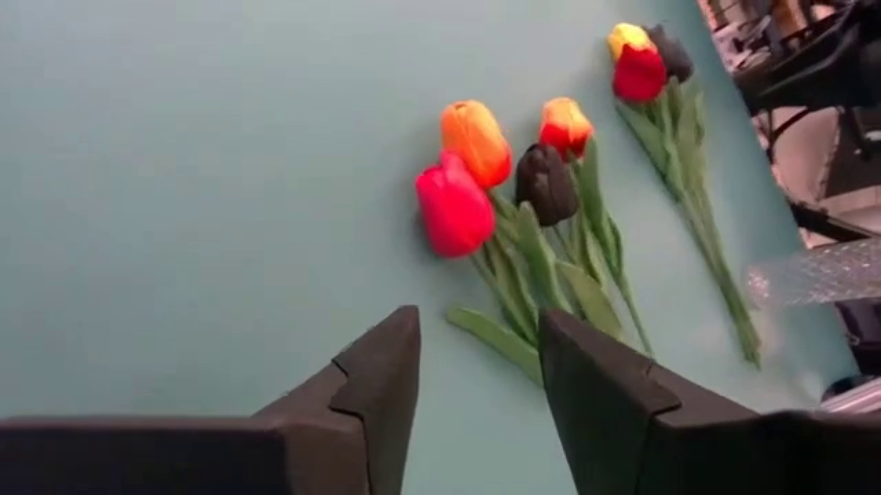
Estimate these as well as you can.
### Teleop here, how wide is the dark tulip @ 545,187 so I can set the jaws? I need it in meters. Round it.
0.03 meters.

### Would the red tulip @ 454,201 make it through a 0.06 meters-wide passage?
Yes.

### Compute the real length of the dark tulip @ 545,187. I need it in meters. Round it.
0.04 meters.

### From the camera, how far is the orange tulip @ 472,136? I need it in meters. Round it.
0.21 meters.

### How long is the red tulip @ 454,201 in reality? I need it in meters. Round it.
0.05 meters.

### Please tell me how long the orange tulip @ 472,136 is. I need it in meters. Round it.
0.04 meters.

